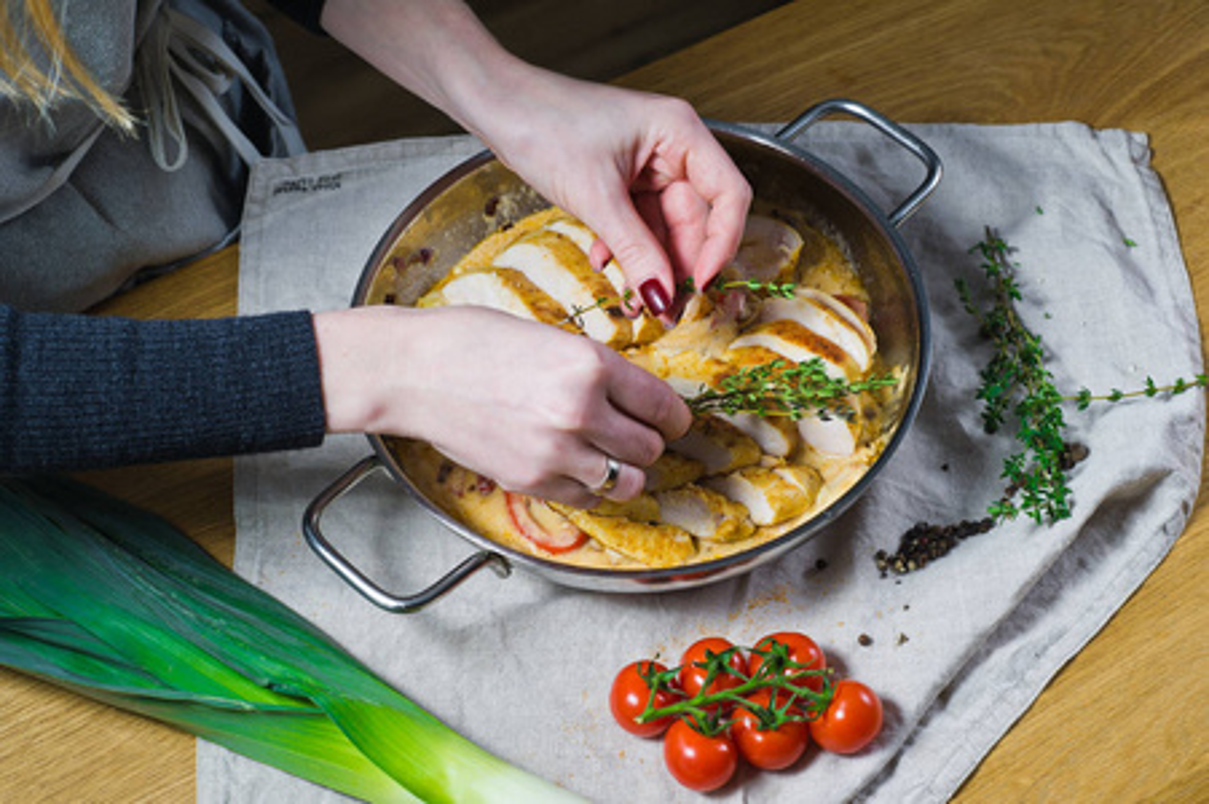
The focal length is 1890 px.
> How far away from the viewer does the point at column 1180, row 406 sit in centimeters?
~96.4 cm.
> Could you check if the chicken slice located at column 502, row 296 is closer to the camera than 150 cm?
Yes.
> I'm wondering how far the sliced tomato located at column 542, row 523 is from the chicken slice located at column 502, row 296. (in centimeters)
~12.0 cm.
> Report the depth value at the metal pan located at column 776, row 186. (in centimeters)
~99.5 cm.
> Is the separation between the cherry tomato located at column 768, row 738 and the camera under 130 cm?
Yes.
